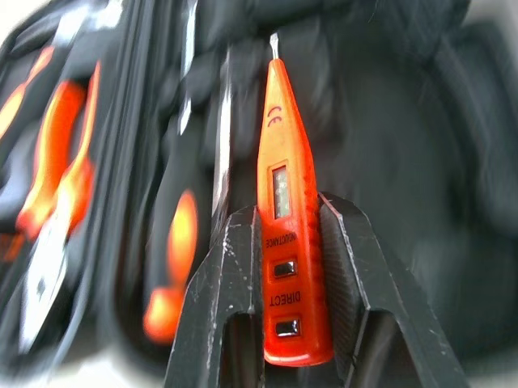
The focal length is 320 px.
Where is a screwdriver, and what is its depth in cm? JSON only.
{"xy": [297, 329], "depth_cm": 7.7}
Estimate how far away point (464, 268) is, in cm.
8.9
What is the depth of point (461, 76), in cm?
10.1
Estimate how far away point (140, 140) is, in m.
0.143
